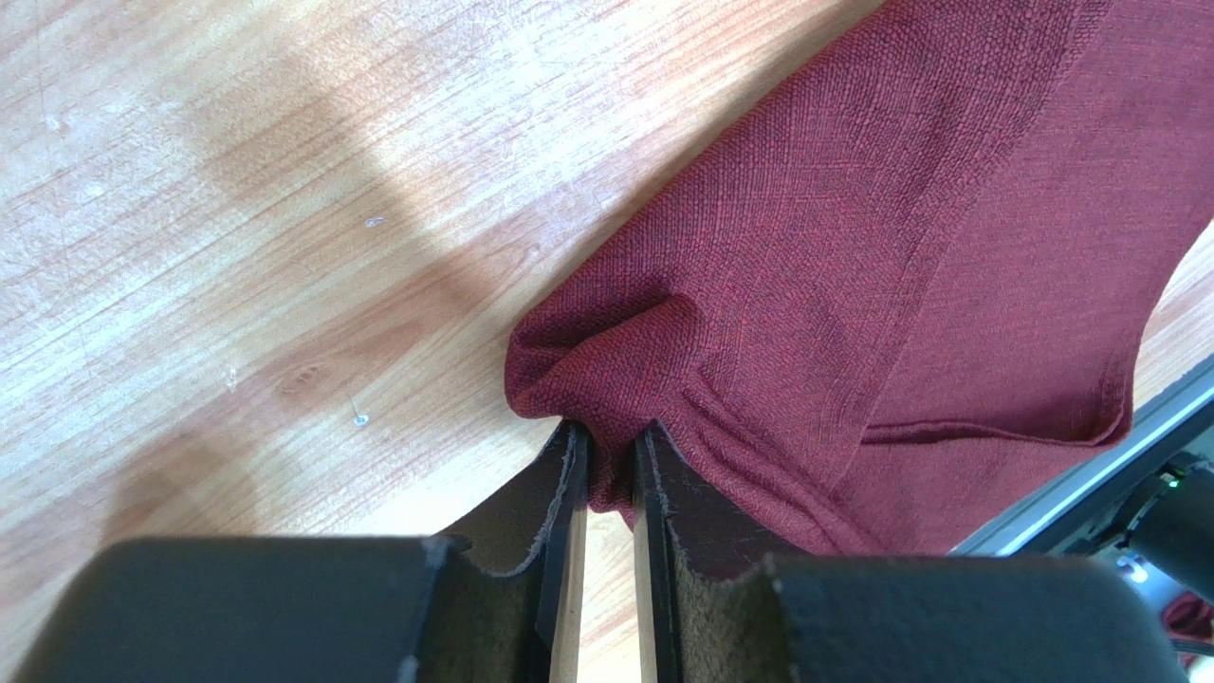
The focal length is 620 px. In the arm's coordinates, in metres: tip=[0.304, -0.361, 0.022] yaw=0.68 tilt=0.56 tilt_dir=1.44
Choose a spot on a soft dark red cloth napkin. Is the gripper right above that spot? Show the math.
Soft dark red cloth napkin: at (866, 302)
Going straight down, the gripper lands at: (595, 403)
Gap right in the image ≈ 0.081 m
Gap up in the image ≈ 0.016 m
Image right, in the arm's axes = (cos(yaw), sin(yaw)) = (cos(0.68), sin(0.68)) = (0.778, 0.629)
Image up, in the arm's axes = (-sin(yaw), cos(yaw)) = (-0.629, 0.778)
Move = gap right * image right + gap up * image up = 0.081 * (0.778, 0.629) + 0.016 * (-0.629, 0.778) = (0.053, 0.063) m
Target = tip + move = (0.304, -0.361) + (0.053, 0.063) = (0.357, -0.298) m
Length of the move = sqrt(0.053^2 + 0.063^2) = 0.082 m
Lined up (within 0.02 m)? 0.082 >= 0.02, so no
